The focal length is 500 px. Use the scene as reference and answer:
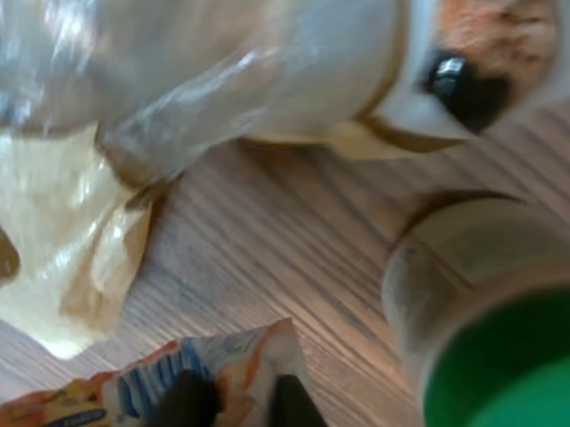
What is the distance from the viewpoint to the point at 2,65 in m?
0.127

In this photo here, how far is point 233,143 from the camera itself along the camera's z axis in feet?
0.568

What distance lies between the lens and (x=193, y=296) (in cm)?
19.5

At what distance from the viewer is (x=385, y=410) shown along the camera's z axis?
21.8 centimetres

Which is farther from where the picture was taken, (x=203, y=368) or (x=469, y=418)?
(x=469, y=418)

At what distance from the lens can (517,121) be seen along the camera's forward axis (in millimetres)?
173

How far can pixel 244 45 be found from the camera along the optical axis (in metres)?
0.123

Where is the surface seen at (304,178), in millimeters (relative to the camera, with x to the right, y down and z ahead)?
(6, -12, 178)

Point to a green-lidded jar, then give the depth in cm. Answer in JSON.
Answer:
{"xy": [553, 392], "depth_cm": 10.8}

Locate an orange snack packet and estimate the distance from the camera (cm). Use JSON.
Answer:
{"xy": [63, 423], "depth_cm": 9.4}

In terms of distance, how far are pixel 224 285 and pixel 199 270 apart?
0.011 metres

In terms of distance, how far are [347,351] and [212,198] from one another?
8.5cm

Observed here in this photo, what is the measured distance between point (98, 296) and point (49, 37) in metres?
0.084

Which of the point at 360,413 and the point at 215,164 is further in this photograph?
the point at 360,413

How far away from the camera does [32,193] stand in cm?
13.8

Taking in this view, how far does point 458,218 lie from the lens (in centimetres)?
16.9

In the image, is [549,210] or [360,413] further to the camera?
[360,413]

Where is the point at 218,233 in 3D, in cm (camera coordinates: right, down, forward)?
(-2.5, 0.7, 18.5)
